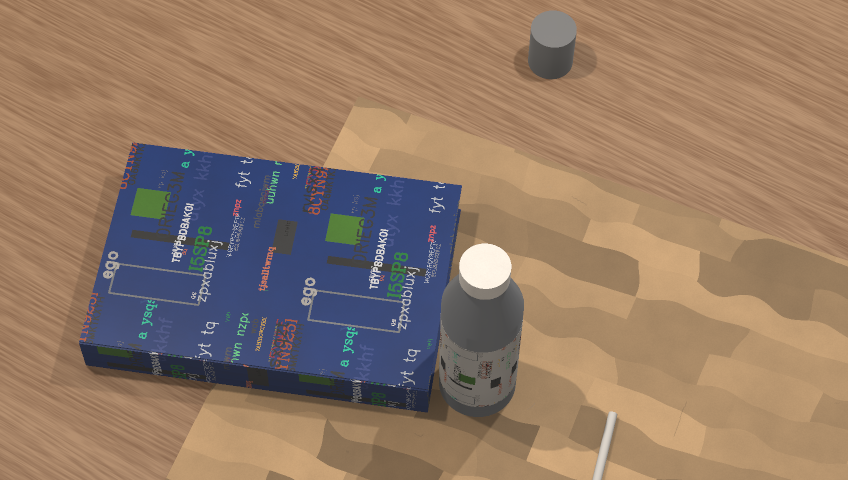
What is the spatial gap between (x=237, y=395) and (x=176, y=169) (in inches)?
6.31

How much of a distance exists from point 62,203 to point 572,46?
365 millimetres

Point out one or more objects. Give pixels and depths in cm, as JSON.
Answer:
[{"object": "book", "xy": [274, 277], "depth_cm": 125.9}]

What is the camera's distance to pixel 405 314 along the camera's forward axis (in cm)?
124.6

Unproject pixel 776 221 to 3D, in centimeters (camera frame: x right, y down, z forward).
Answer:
(23.8, -1.2, 132.1)

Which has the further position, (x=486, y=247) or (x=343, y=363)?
(x=343, y=363)

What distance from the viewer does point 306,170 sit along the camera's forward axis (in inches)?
51.17

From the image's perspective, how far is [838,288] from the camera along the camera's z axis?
129.4 centimetres

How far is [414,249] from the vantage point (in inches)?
49.99

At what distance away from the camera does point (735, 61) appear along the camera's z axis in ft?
4.552

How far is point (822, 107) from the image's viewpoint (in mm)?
1368

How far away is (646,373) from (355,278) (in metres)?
0.197

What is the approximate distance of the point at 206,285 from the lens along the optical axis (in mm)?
1255

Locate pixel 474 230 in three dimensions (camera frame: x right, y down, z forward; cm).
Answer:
(3.4, -0.6, 131.4)

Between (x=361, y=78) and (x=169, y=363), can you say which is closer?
(x=169, y=363)

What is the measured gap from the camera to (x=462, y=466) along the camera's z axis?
1.227 m

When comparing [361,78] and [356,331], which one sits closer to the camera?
[356,331]

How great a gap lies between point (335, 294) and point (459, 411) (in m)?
0.109
